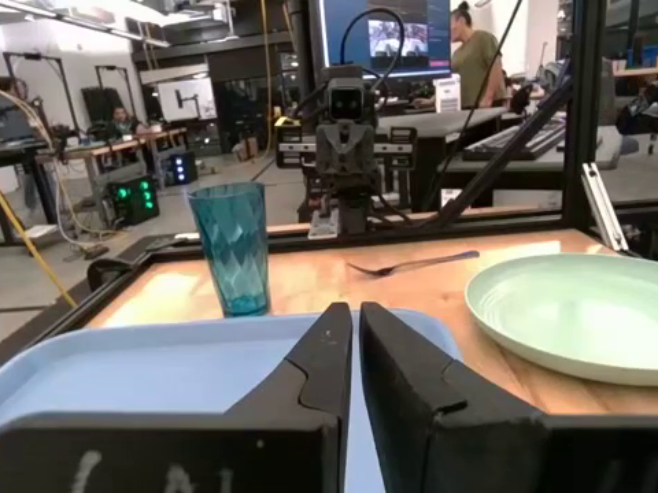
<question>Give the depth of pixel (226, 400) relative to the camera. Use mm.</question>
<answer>390mm.</answer>
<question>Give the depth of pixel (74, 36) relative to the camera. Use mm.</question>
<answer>5052mm.</answer>
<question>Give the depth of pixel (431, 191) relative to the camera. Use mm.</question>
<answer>1042mm.</answer>
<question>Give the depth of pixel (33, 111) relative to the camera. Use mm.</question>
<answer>3781mm.</answer>
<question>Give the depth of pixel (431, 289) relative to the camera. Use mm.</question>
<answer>573mm.</answer>
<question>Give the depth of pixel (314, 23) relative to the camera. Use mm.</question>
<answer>1020mm.</answer>
